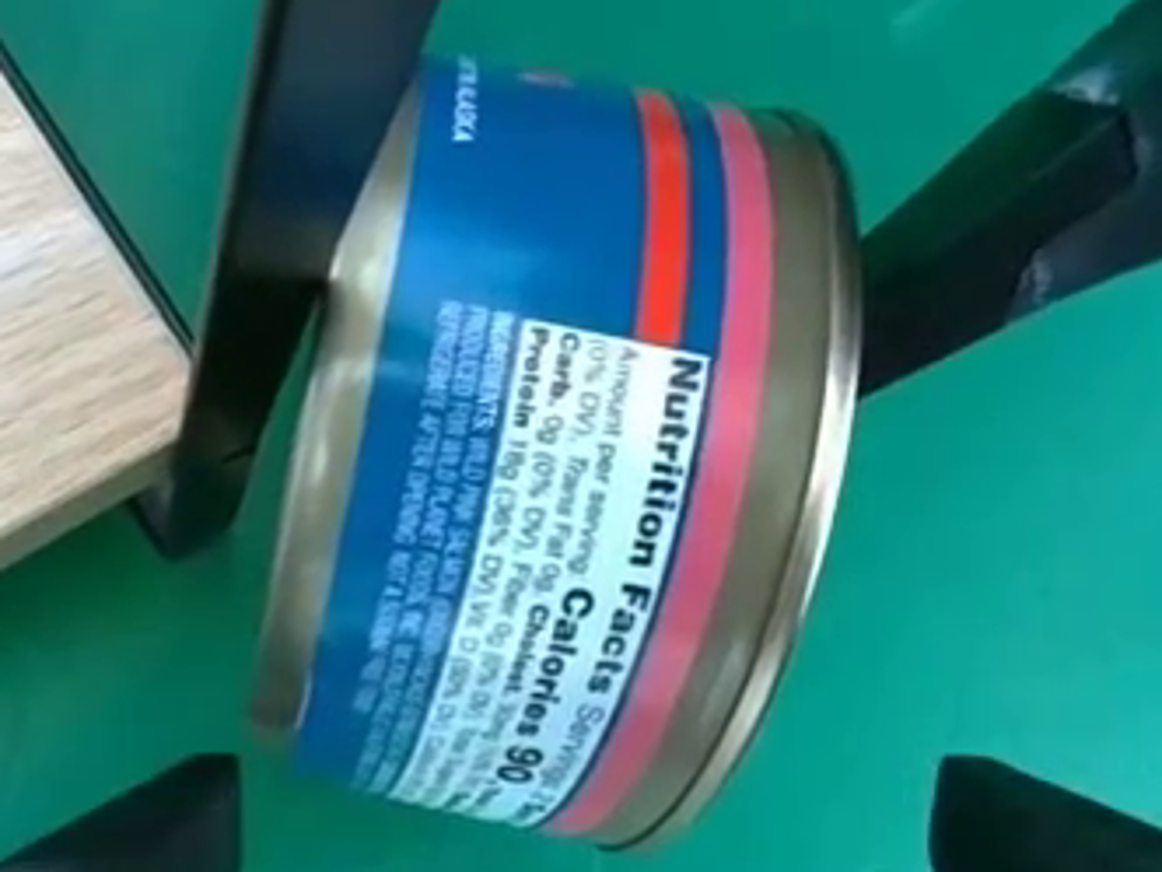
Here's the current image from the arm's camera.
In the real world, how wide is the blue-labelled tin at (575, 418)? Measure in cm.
4.6
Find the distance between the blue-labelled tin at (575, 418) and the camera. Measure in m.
0.096
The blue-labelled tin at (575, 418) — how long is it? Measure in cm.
7.1
